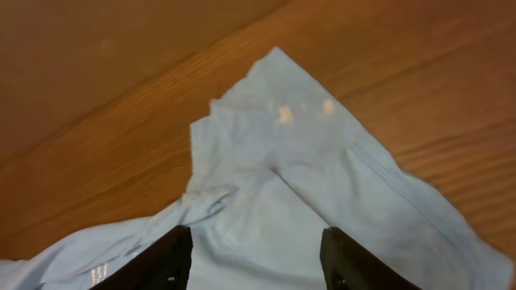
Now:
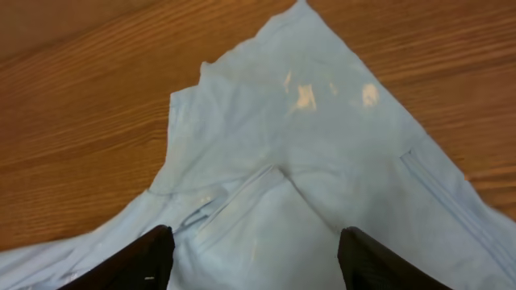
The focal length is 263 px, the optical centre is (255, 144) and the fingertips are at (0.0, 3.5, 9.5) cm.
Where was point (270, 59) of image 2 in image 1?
[258, 91]
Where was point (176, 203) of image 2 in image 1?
[203, 197]
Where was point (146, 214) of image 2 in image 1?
[183, 209]
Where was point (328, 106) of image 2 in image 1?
[300, 119]
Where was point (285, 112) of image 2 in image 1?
[271, 127]
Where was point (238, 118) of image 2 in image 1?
[240, 134]
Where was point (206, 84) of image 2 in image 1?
[216, 114]
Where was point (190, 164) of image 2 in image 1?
[210, 171]
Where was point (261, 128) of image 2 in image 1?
[257, 139]
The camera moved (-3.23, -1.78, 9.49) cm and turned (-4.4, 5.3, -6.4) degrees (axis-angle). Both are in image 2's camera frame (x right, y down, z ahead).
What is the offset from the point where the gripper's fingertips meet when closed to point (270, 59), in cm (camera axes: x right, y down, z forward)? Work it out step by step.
In image 1: (258, 91)
Lens distortion: small
Corrected for the turn = (258, 91) rotated by (4.4, -5.3, 6.4) degrees = (241, 69)
Disparity in x = 241 − 270 = -29 px
Pixels from centre = 241 − 255 = -14 px
Depth = (focal length × move right − pixels from centre × move ahead) ÷ disparity = (263 × (-3.23) − (-14) × 9.49) ÷ (-29) = (-849.49 − (-132.86)) ÷ (-29) = -716.63 ÷ (-29) = 24.7 cm
Right of the camera = (x − centre x) × depth ÷ focal length = (270 − 255) × 24.7 ÷ 263 = 1.4 cm
Down from the camera = (y − centre y) × depth ÷ focal length = (59 − 144) × 24.7 ÷ 263 = -8.0 cm
From the fingertips = (right, down, depth) − fingertips = (1.4, -8.0, 24.7) − (0.0, 3.5, 9.5) = (1.4, -11.5, 15.2) cm
If I closed now, would that point be between the fingertips? no
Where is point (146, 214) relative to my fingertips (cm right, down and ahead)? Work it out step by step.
In image 1: (183, 209)
Lens distortion: small
Corrected for the turn = (183, 209) rotated by (4.4, -5.3, 6.4) degrees = (152, 180)
Disparity in y = 180 − 214 = -34 px
Pixels from centre = 180 − 144 = 36 px
Depth = (focal length × move down − pixels from centre × move ahead) ÷ disparity = (263 × (-1.78) − 36 × 9.49) ÷ (-34) = (-468.14 − 341.64) ÷ (-34) = -809.78 ÷ (-34) = 23.8 cm
Right of the camera ≈ -10.0 cm
Down from the camera ≈ 6.5 cm
From the fingertips = (right, down, depth) − fingertips = (-10.0, 6.5, 23.8) − (0.0, 3.5, 9.5) = (-10.0, 3.0, 14.3) cm
If I closed now, would that point be between the fingertips? no
